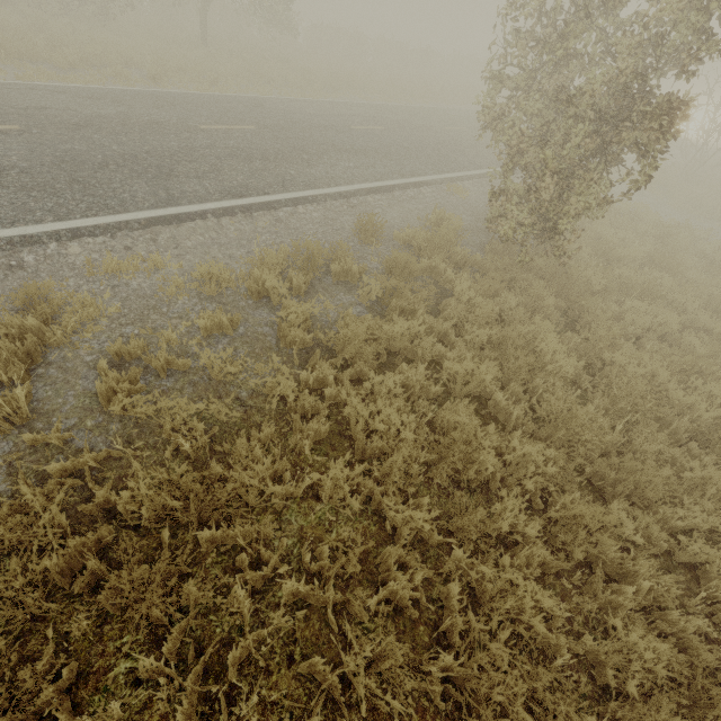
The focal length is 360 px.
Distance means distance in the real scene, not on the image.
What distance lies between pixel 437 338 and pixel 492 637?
3.67m

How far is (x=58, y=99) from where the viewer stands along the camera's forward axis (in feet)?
27.2

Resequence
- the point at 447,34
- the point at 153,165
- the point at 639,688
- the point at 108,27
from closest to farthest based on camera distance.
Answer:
the point at 639,688 → the point at 153,165 → the point at 108,27 → the point at 447,34

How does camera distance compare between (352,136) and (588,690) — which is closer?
(588,690)

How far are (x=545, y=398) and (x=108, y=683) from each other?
16.8ft

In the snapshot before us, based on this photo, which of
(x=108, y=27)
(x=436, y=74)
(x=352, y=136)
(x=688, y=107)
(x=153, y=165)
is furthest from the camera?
(x=436, y=74)

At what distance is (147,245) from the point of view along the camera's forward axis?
218 inches

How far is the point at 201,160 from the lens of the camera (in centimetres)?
755

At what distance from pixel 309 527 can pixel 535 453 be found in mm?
2404

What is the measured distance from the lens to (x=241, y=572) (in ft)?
9.82

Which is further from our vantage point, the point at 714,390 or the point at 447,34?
the point at 447,34

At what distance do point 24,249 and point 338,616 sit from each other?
5947mm

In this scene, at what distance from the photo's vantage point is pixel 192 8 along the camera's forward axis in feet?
72.9

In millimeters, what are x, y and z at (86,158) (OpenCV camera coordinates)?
(-4982, -3672, 6547)

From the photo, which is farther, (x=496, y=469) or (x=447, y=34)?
(x=447, y=34)

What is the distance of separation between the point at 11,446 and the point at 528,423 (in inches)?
208

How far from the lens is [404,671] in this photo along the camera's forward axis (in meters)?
2.54

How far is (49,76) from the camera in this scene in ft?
32.2

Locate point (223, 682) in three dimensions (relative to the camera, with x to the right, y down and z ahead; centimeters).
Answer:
(-96, 225, 252)

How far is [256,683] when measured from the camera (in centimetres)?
255

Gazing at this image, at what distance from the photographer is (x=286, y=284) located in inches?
199

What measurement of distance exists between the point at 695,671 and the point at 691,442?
3.03 m

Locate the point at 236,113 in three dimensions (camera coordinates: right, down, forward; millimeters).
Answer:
(-3548, -7047, 10273)
